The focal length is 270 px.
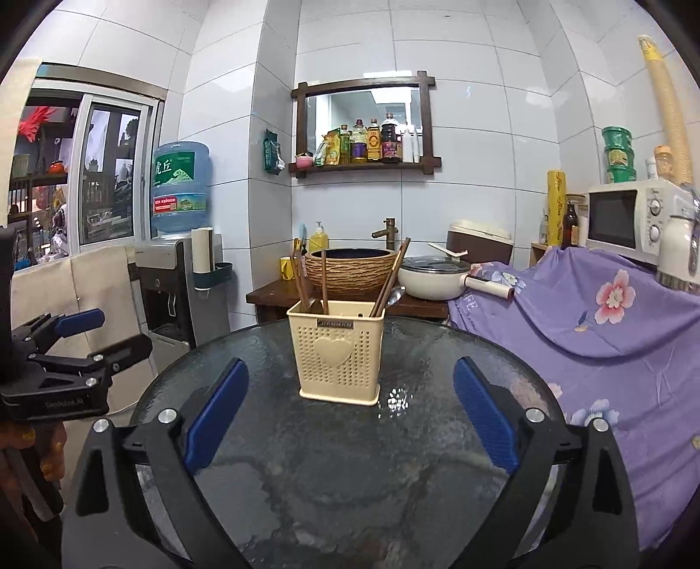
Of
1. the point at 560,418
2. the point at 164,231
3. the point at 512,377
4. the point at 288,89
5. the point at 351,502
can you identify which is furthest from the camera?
the point at 288,89

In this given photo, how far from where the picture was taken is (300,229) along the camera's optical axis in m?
1.407

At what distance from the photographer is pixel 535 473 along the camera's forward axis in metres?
0.046

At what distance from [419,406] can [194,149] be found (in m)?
1.159

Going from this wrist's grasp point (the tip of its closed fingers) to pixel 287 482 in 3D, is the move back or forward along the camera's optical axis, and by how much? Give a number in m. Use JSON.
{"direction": "forward", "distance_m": 0.120}

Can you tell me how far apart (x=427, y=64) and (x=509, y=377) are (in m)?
1.495

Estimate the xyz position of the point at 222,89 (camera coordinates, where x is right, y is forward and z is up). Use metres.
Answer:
(-0.614, 0.940, 0.931)

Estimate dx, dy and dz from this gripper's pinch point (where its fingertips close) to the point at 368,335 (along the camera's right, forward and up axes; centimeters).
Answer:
(2.5, 24.5, -3.9)

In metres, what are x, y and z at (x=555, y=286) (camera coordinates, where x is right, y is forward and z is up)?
(0.743, 0.766, -0.016)

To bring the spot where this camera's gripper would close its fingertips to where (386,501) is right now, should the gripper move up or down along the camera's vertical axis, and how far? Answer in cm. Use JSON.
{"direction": "down", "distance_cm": 20.7}

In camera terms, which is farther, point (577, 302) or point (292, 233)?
point (292, 233)

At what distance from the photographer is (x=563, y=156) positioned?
951 millimetres

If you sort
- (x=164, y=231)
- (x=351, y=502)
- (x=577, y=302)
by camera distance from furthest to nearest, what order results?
(x=164, y=231)
(x=577, y=302)
(x=351, y=502)

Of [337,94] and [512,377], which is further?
[337,94]

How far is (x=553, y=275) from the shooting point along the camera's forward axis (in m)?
0.823

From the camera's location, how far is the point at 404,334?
2.234 feet

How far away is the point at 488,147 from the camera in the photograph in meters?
1.097

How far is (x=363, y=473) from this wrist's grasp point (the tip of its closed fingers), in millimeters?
242

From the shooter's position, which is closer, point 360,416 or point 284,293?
point 360,416

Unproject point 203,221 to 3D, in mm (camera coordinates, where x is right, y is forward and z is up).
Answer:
(-638, 1032, 267)

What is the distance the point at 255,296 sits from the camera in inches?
41.28

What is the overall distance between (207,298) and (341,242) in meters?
0.729

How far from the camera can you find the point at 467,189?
1180 mm

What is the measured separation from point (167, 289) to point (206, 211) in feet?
1.347

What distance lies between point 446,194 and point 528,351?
2.812 ft

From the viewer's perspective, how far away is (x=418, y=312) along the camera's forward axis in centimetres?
89.4

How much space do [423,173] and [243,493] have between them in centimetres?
135.4
